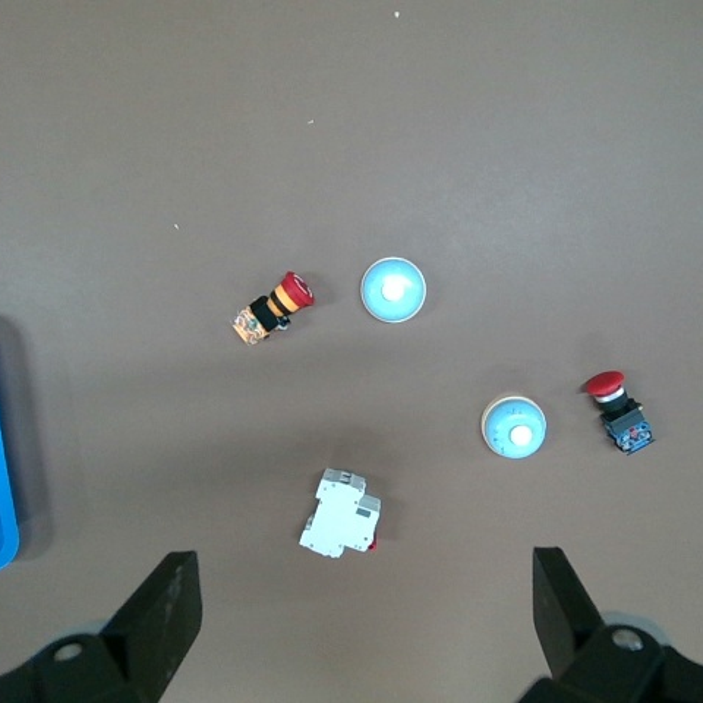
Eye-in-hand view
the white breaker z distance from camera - 55.8 centimetres.
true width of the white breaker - 6.4 centimetres.
